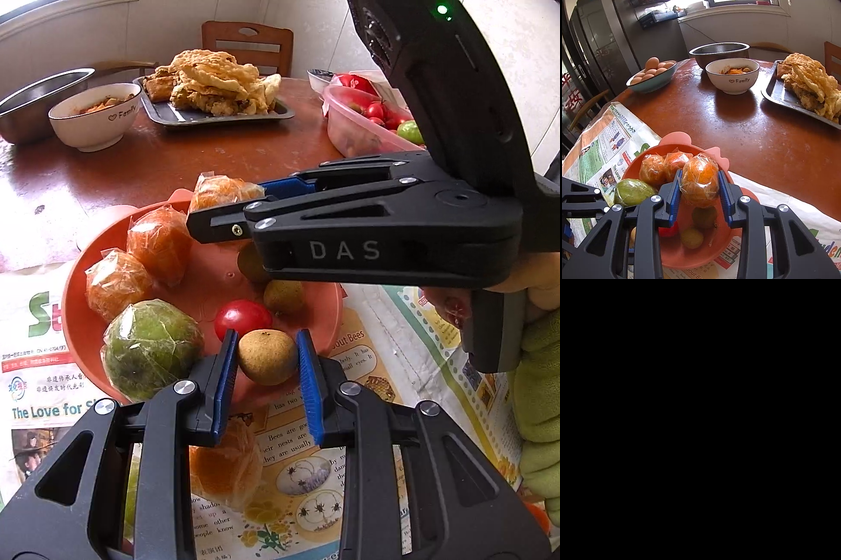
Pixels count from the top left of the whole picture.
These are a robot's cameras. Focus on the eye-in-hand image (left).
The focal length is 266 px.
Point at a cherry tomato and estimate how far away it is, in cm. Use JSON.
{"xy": [243, 319], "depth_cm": 12.9}
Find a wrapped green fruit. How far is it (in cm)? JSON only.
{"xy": [152, 347], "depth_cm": 8.8}
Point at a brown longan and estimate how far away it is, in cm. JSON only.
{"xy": [268, 357], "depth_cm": 10.4}
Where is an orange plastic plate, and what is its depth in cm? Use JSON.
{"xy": [73, 301], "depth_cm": 11.3}
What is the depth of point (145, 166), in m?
0.227
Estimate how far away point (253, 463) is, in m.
0.085
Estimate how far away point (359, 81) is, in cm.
33.6
